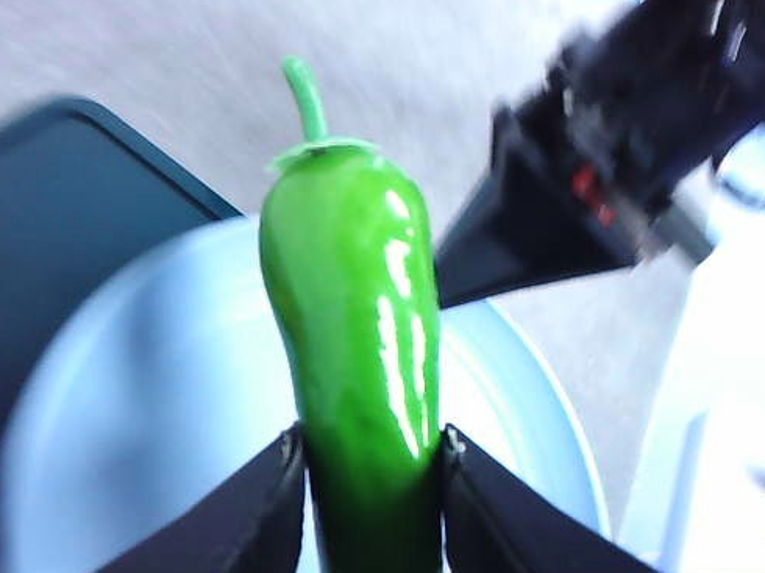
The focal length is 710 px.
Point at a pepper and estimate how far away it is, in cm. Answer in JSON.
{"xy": [356, 338], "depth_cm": 11.1}
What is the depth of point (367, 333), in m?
0.111
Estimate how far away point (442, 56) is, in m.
0.568
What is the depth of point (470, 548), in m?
0.086
